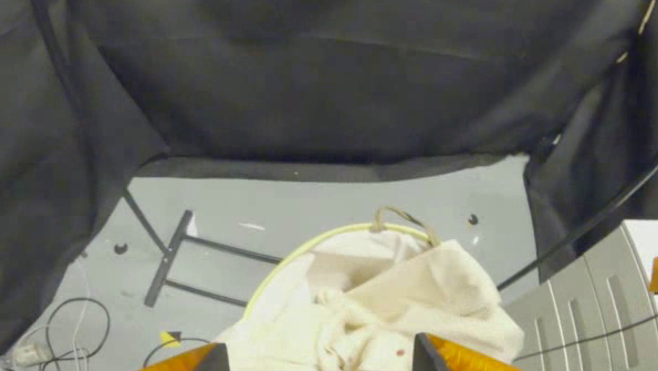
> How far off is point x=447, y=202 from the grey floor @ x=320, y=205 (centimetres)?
Approximately 34.4 centimetres.
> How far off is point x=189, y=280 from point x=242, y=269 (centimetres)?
Approximately 12.2 centimetres.
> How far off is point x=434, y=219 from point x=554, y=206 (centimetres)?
Approximately 42.1 centimetres.
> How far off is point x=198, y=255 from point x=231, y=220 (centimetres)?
Approximately 12.3 centimetres.
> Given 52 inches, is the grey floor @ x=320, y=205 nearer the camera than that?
Yes.
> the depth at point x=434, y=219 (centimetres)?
Approximately 87.5 centimetres.
